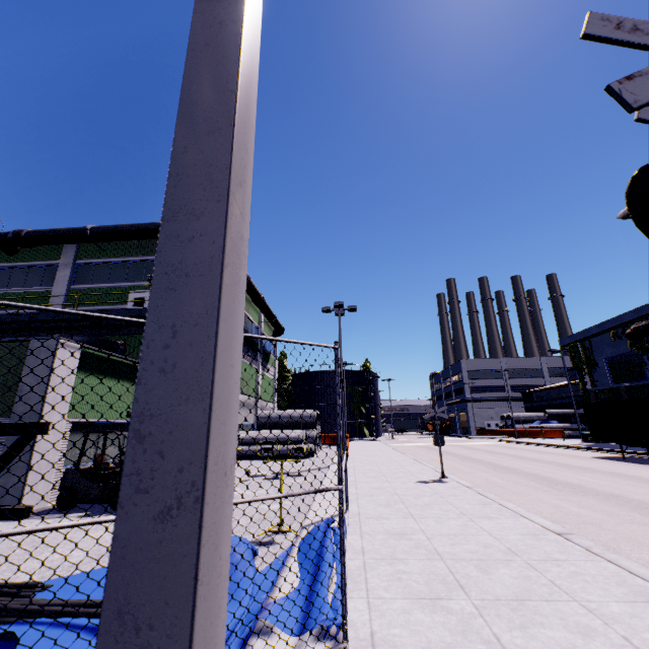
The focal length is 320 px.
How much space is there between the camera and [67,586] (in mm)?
4738

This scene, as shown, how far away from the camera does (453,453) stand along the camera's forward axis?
1043 inches

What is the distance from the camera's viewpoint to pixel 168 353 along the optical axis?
28.3 inches

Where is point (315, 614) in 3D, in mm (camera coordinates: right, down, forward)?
(-95, 3192, 3578)

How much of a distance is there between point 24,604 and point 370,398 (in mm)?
60167

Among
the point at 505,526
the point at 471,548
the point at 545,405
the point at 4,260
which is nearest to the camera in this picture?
the point at 471,548

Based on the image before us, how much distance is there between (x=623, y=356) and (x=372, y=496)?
31.6 m

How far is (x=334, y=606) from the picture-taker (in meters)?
3.81

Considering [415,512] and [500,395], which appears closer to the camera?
[415,512]

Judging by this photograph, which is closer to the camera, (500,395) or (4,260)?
(4,260)

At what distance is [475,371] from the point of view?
6750 cm

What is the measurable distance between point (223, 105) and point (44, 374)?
499 inches

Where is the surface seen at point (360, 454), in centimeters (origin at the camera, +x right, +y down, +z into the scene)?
(268, 969, 2412)

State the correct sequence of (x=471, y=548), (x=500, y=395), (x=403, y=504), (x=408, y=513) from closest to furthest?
(x=471, y=548), (x=408, y=513), (x=403, y=504), (x=500, y=395)

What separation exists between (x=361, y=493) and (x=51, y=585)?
25.7ft

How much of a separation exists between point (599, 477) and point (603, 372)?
22.4 metres

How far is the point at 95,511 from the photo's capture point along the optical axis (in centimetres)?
932

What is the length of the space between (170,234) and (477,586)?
564 centimetres

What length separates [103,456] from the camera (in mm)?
10508

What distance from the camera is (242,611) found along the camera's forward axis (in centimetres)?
388

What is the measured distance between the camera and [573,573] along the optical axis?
4.63 metres

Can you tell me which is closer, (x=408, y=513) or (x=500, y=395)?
(x=408, y=513)

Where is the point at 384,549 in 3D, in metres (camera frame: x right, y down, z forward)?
(1.06, 3.93, 5.68)
